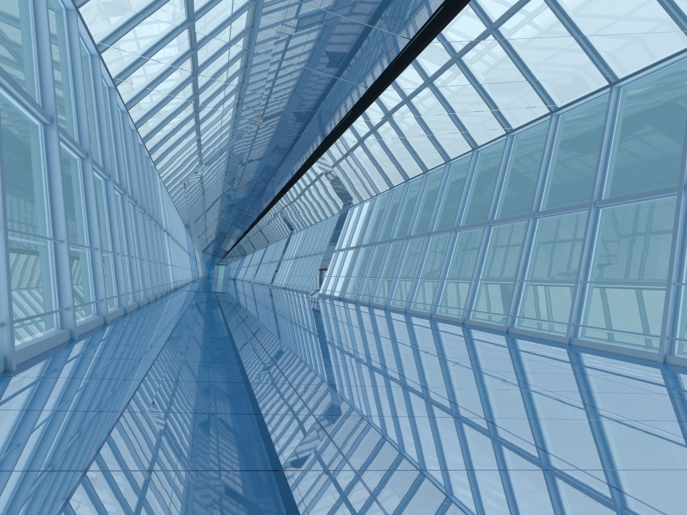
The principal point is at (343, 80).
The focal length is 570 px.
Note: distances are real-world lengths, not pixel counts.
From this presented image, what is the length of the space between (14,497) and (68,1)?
7831 mm

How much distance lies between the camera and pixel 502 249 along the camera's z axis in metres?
34.7

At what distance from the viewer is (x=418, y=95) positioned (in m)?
9.43

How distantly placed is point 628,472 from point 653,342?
4459 cm

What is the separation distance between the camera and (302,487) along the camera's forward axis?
204 cm

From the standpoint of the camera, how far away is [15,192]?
21.8 metres

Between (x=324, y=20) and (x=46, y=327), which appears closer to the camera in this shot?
(x=324, y=20)

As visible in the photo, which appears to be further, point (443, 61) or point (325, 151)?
point (325, 151)

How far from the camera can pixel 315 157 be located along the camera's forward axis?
14647 millimetres

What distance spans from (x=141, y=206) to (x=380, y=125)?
8.04 metres

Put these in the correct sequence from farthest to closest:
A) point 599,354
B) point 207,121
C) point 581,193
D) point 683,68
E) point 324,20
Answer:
point 683,68 > point 581,193 > point 207,121 > point 599,354 > point 324,20

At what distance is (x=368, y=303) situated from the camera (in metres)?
19.9

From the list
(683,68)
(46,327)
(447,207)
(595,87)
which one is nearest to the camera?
(595,87)

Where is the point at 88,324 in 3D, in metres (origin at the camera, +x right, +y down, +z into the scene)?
(-2.98, 2.86, 6.64)

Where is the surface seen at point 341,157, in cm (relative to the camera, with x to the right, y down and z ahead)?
(-6, 194, 1437)

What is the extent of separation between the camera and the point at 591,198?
9792mm

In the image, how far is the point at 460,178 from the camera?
37691 millimetres

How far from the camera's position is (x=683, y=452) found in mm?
2840

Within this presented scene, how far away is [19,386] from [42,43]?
4198mm

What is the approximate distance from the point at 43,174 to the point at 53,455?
54364 mm

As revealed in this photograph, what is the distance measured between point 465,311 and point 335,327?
14.9ft

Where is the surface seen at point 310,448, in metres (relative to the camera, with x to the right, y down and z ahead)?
(-0.15, 1.64, 2.53)
